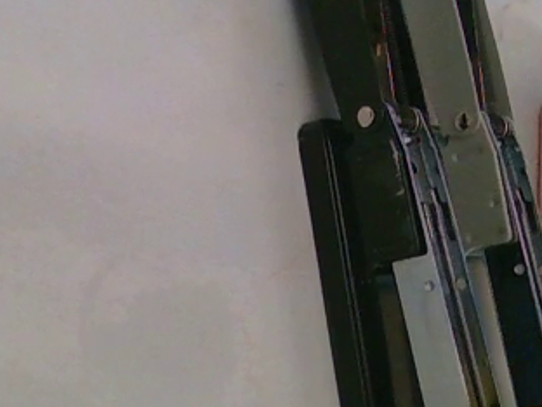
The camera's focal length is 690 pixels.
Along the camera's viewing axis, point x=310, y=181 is 208 millimeters out.
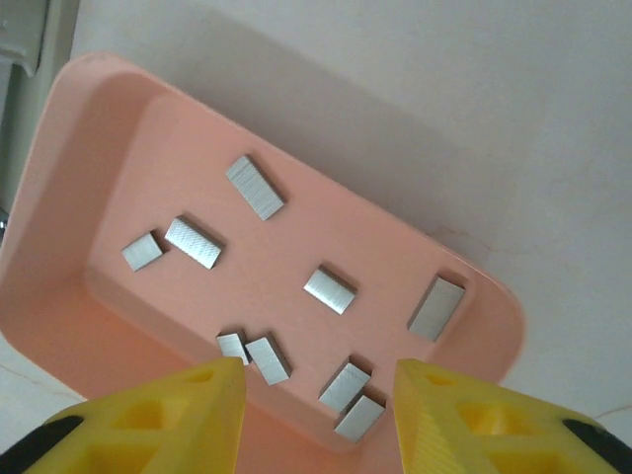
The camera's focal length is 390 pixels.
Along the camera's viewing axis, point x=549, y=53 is 138 millimeters out.
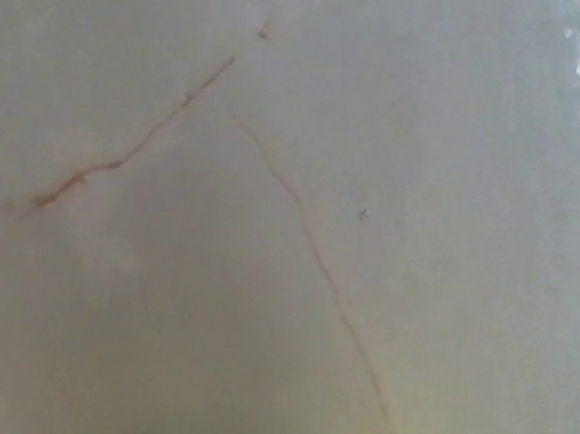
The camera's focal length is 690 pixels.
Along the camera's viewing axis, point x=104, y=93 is 85 millimeters out.
